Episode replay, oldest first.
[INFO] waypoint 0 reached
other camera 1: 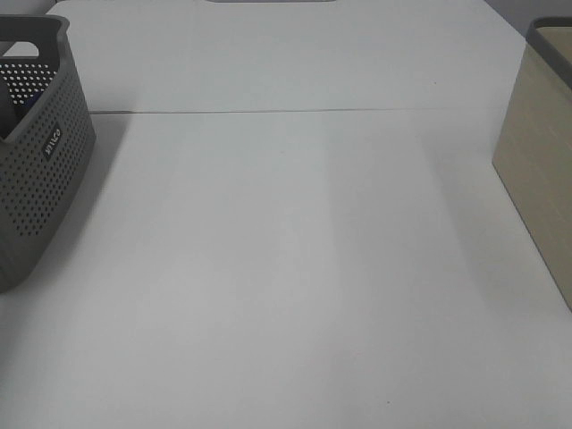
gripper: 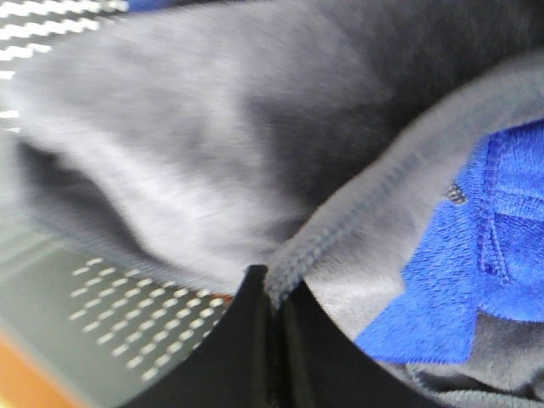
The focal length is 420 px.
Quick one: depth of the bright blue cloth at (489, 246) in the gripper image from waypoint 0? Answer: The bright blue cloth at (489, 246) in the gripper image from waypoint 0 sits about 0.191 m away.
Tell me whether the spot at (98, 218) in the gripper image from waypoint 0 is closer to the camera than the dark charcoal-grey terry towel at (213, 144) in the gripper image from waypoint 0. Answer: nope
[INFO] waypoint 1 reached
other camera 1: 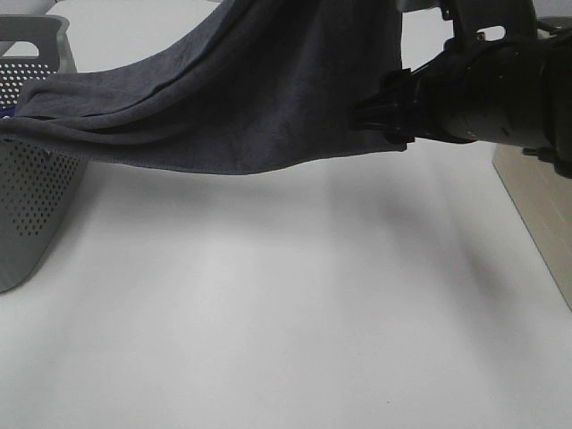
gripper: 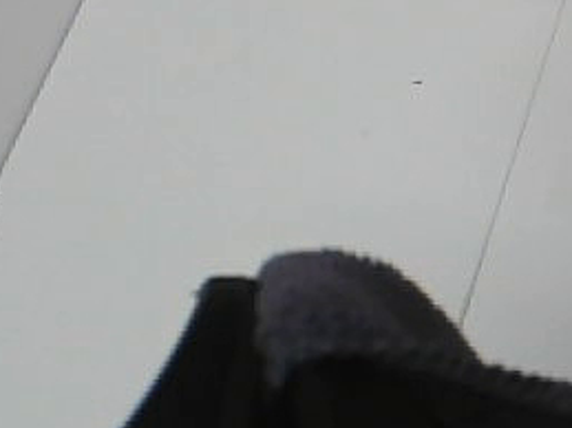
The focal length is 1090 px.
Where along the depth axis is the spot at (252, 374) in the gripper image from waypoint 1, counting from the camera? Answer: Around 0.097 m.
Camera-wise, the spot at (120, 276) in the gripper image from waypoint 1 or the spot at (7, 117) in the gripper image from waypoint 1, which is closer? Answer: The spot at (120, 276) in the gripper image from waypoint 1, by the look of it.
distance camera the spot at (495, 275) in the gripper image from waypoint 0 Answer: 0.191 m from the camera.
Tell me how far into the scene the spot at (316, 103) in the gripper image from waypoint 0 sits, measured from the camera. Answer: Roughly 0.150 m.
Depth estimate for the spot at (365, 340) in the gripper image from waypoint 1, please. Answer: It's roughly 0.103 m from the lens.
